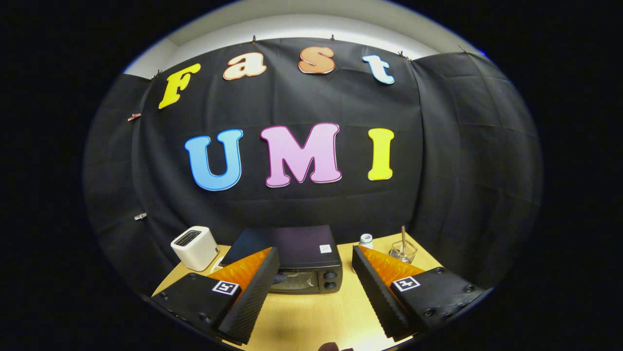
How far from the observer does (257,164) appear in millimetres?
689

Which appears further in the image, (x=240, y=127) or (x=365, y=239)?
(x=240, y=127)

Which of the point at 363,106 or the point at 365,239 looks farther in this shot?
the point at 363,106

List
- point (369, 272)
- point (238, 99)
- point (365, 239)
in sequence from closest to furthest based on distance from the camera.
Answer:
1. point (369, 272)
2. point (365, 239)
3. point (238, 99)

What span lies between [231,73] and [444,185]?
1.400 m

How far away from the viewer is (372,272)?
8.7cm

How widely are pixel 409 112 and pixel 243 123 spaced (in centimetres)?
91.1

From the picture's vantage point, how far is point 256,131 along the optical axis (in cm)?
65.8

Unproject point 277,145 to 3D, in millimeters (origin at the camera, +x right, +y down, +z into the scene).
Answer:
(-176, -176, 684)

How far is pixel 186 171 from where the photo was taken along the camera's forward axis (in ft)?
2.080

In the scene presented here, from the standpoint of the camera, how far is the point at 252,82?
0.596m

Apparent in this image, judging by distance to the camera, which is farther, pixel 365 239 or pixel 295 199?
pixel 295 199

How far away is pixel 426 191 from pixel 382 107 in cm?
62.7

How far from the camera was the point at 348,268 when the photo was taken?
510mm

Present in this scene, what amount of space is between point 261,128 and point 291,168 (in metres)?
0.261

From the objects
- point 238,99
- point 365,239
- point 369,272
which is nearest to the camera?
point 369,272

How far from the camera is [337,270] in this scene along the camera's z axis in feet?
1.118

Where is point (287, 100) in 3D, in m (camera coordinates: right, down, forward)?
(-0.135, -0.426, 0.644)

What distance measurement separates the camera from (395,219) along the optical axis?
0.852 m

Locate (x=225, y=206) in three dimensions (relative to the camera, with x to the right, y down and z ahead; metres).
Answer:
(-0.471, 0.164, 0.703)

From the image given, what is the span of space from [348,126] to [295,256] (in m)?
0.662

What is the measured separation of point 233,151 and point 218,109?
0.282 metres

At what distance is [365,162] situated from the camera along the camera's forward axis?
754mm
